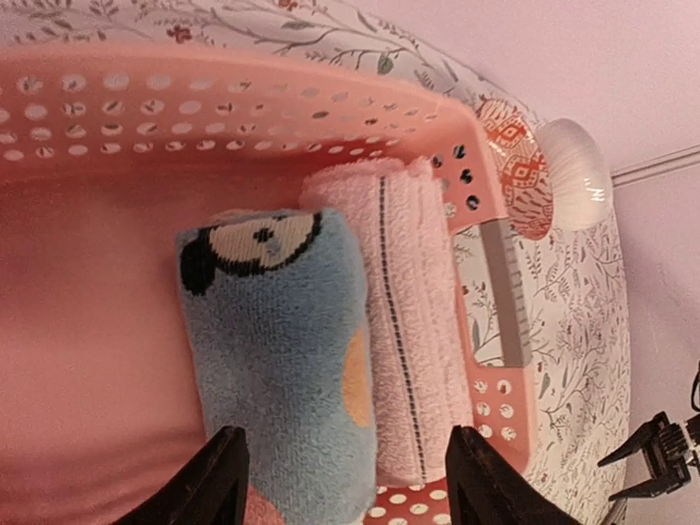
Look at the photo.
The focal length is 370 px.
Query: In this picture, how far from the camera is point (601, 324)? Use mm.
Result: ~484 millimetres
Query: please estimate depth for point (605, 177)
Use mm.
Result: ~281 millimetres
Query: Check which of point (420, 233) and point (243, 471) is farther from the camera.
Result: point (420, 233)
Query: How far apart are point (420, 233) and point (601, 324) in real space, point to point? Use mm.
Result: ~492 millimetres
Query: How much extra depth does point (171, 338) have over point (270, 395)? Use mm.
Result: ~32 millimetres
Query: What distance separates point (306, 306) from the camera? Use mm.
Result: ~126 millimetres
